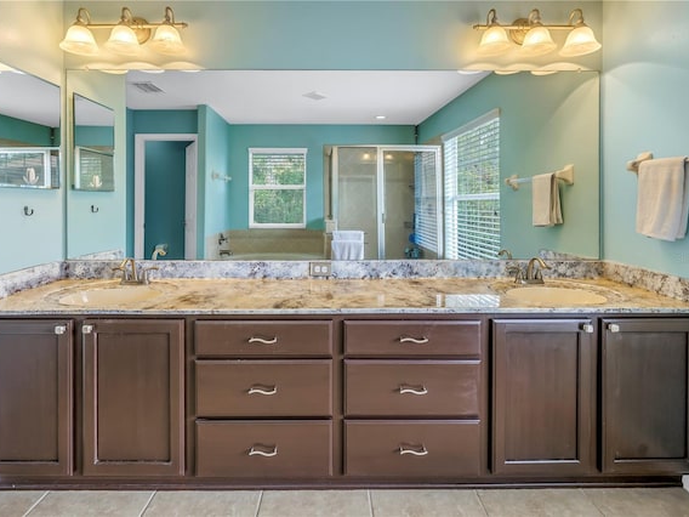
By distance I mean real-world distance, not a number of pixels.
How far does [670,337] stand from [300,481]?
65.7 inches

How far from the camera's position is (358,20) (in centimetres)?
262

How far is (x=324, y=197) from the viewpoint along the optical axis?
107 inches

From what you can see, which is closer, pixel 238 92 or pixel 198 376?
pixel 198 376

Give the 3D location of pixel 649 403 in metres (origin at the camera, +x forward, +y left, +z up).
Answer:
(2.05, -1.28, -0.61)

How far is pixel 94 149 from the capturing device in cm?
263

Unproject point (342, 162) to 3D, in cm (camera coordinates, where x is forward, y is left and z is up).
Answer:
(270, 1, 54)

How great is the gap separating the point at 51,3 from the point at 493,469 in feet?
10.2

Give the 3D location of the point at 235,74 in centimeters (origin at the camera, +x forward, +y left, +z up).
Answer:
(262, 60, 101)

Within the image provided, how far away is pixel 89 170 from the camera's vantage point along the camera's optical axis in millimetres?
2642

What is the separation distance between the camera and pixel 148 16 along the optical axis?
2576mm

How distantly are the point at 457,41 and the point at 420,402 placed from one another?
1.93m

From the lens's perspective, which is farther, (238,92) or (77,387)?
(238,92)

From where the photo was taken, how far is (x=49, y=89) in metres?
2.41

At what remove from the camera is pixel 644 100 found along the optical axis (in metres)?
2.37

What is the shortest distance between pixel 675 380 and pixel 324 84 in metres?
2.19

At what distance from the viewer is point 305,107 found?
2655mm

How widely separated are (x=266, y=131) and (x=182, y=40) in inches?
25.9

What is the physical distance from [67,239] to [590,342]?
2663 mm

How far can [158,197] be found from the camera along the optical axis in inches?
105

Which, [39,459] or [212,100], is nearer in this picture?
[39,459]
